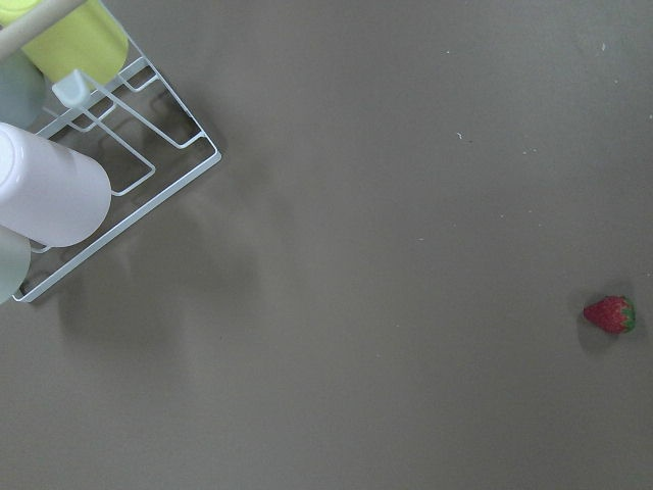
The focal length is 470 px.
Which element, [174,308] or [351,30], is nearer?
[174,308]

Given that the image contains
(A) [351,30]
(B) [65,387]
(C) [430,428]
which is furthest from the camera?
(A) [351,30]

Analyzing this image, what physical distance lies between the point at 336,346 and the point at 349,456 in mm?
90

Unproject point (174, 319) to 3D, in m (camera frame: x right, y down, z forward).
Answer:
(-0.137, 0.064, 0.427)

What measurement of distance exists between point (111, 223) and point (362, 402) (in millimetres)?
283

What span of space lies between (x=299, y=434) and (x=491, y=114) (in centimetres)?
33.6

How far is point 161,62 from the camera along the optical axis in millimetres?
480

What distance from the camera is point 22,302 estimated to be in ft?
1.442

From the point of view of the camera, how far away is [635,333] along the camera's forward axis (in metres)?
0.397

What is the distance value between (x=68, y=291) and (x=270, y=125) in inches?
9.62

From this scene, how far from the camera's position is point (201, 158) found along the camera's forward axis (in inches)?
17.88

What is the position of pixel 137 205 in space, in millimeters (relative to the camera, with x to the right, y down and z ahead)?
(-179, -40, 449)

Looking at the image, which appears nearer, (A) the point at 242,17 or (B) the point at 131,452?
(B) the point at 131,452

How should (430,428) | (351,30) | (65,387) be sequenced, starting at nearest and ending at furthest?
(430,428) → (65,387) → (351,30)

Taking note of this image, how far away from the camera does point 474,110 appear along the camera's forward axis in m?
0.447

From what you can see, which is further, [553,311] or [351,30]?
[351,30]

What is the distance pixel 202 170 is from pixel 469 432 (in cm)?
33.1

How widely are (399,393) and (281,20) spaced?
377mm

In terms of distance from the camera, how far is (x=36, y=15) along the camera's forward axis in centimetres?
29.1

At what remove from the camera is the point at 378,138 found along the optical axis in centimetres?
44.8

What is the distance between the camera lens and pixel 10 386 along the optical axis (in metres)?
0.425

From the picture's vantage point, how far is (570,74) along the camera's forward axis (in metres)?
0.448

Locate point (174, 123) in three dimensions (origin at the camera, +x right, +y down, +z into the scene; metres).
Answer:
(-0.148, -0.122, 0.463)
